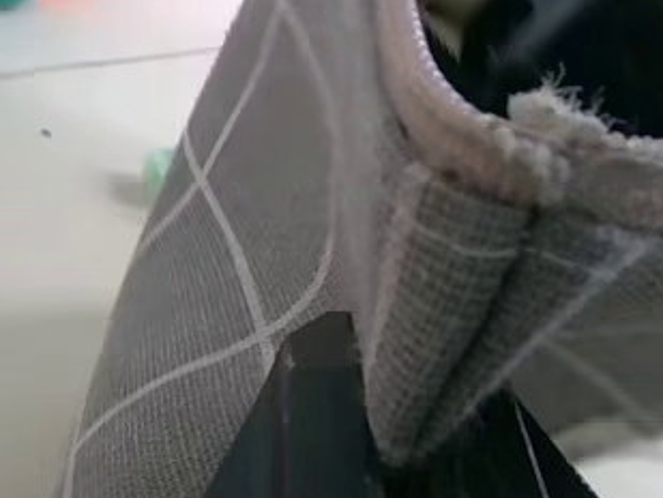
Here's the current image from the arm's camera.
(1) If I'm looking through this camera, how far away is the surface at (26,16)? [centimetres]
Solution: 40.3 cm
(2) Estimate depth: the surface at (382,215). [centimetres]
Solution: 6.2 cm
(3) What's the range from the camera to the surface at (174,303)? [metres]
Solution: 0.126 m
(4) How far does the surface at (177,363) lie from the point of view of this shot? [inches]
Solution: 4.5 in
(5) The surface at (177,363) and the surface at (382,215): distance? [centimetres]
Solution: 6.1 cm
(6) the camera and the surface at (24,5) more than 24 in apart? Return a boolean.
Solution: False
